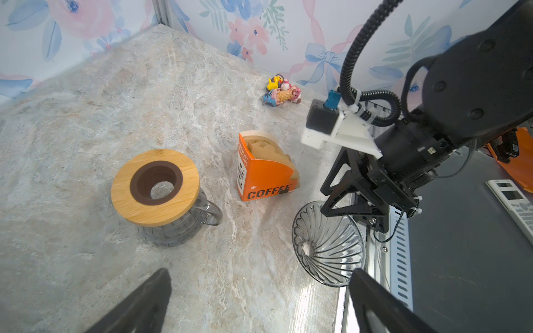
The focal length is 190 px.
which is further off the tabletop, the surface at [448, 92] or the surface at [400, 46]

the surface at [448, 92]

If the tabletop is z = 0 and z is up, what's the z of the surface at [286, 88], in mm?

approx. 34 mm

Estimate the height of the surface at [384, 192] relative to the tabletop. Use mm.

approx. 177 mm

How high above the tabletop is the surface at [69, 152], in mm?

approx. 0 mm

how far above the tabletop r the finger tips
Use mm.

approx. 232 mm

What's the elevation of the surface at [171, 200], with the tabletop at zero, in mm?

approx. 109 mm

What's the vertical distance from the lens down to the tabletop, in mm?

approx. 337 mm

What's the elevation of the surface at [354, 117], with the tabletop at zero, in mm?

approx. 205 mm

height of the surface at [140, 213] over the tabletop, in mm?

approx. 109 mm

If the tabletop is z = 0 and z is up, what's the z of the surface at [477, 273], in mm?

approx. 0 mm

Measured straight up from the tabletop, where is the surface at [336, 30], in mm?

approx. 134 mm

